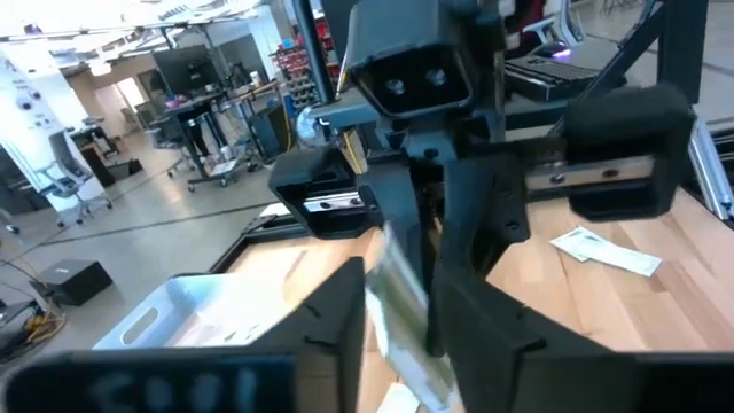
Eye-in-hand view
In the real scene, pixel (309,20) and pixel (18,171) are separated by 5.05 metres, point to point.
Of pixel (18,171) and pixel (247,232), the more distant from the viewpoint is pixel (18,171).
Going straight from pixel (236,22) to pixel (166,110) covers 1.34 metres.
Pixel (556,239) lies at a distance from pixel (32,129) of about 5.34 metres.
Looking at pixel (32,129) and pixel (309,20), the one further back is pixel (32,129).
